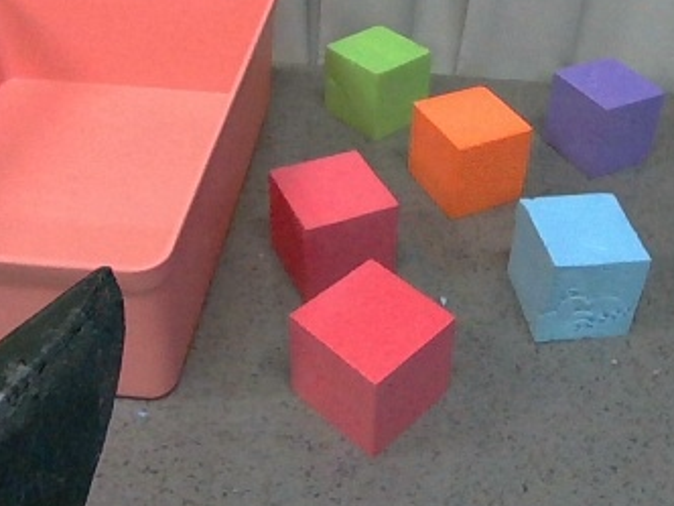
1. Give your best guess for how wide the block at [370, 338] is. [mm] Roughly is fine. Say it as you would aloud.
Seventy-nine millimetres.
